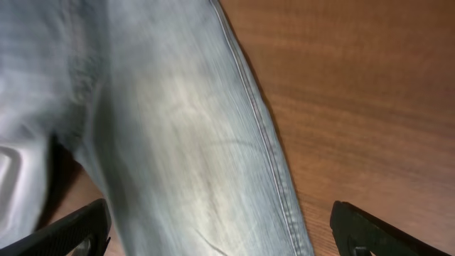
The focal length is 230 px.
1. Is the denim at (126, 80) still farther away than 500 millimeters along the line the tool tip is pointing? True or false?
false
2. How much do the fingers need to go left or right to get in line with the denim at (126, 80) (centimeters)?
I'd say 13.7 centimeters to the left.
